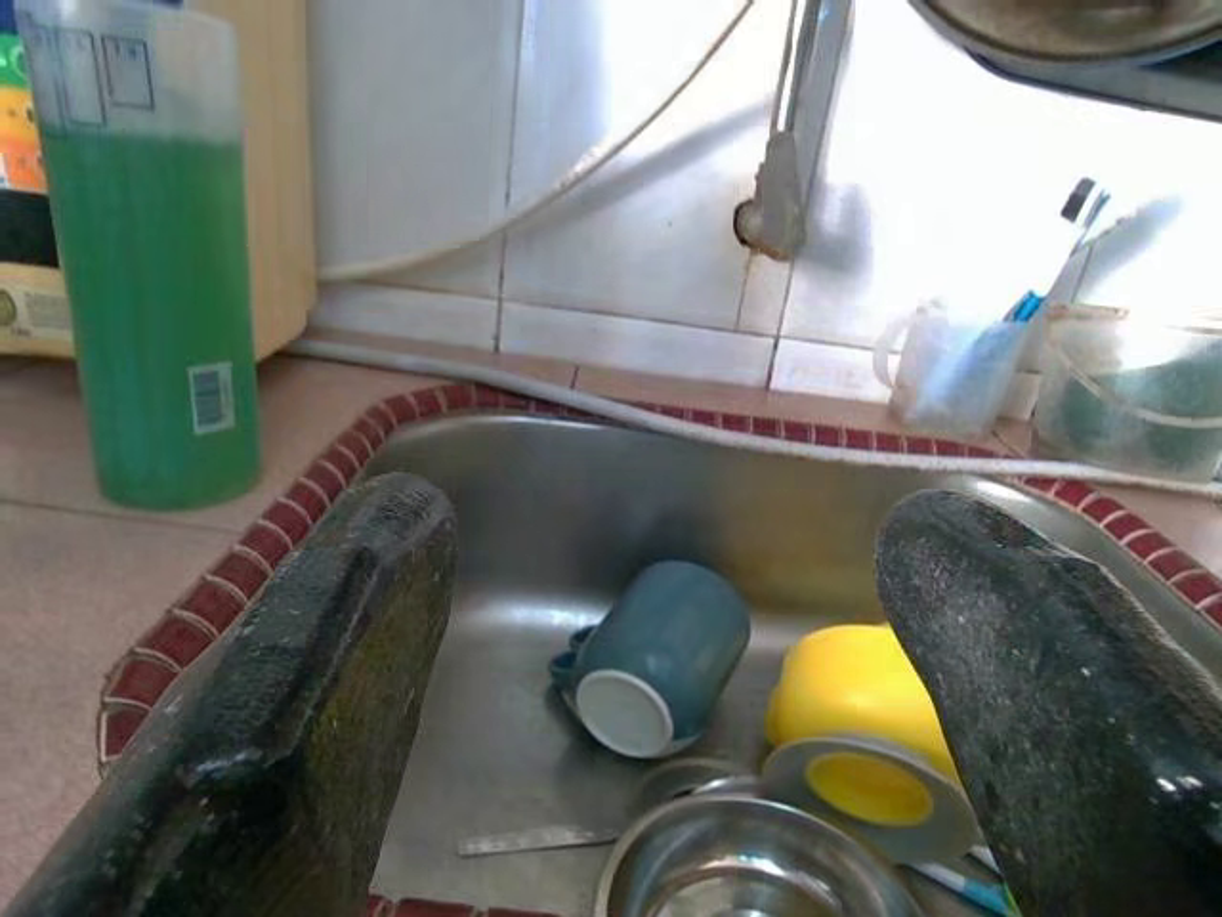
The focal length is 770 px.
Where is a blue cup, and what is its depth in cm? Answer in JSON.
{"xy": [642, 677], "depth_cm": 38.8}
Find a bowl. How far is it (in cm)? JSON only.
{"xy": [707, 854], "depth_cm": 35.3}
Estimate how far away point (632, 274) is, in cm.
50.4
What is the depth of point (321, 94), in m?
0.46
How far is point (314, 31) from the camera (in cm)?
44.9
